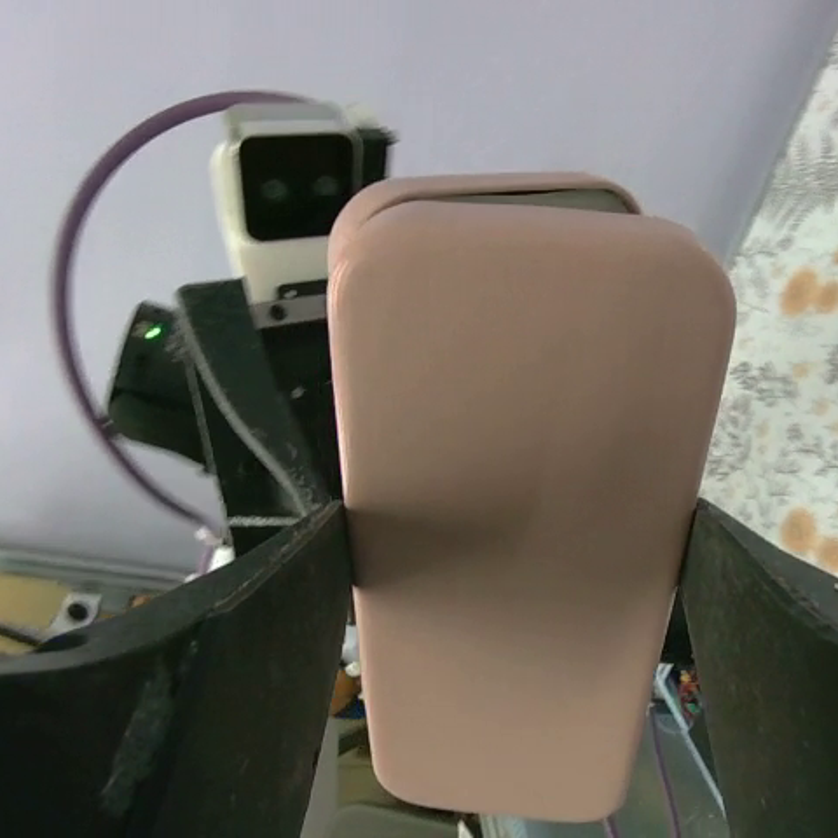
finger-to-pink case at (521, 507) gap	1.9 cm
